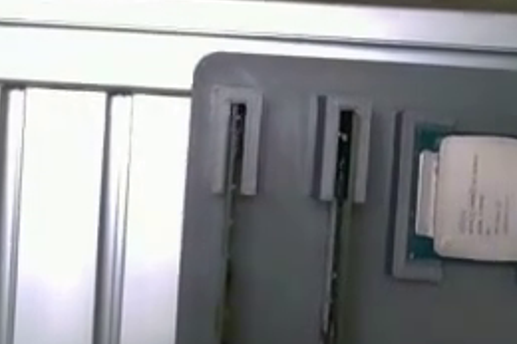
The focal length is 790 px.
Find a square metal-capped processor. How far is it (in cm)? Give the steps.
Position in the image: (490, 197)
Edges: (485, 261), (492, 136)
Span in the image = √((492 - 485)² + (261 - 136)²) = 125 px
Real span ≈ 4.3 cm
Distance = focal length × real span / span in the image = 790 × 4.3 / 125 = 27.2 cm
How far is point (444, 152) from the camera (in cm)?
26.6
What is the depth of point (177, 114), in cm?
28.8
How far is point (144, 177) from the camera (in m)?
0.289
